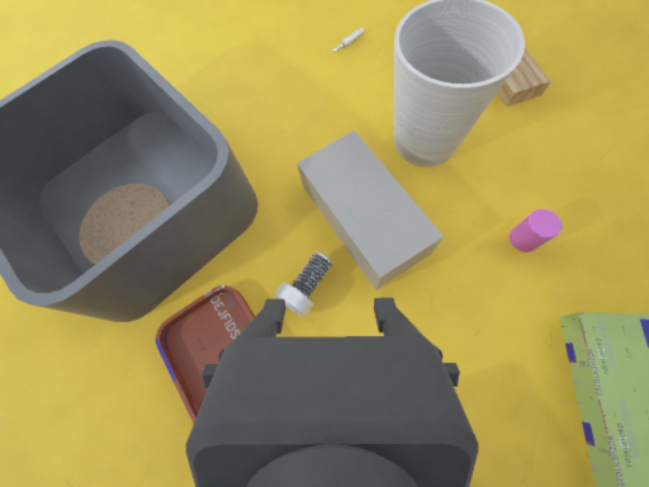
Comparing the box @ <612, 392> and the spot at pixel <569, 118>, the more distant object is the spot at pixel <569, 118>.
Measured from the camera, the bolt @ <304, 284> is 266 millimeters away.
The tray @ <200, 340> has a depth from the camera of 275 millimeters.
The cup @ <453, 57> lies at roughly 280 millimeters from the camera.
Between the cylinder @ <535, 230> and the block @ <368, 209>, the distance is 128 millimeters.
